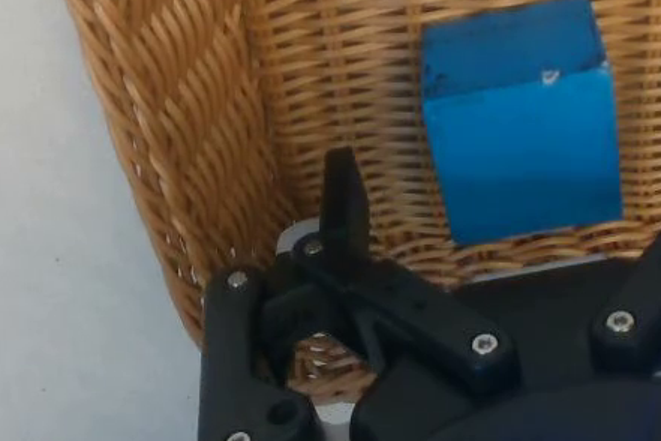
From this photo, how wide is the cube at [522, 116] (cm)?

4.7

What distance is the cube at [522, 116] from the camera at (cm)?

22.7

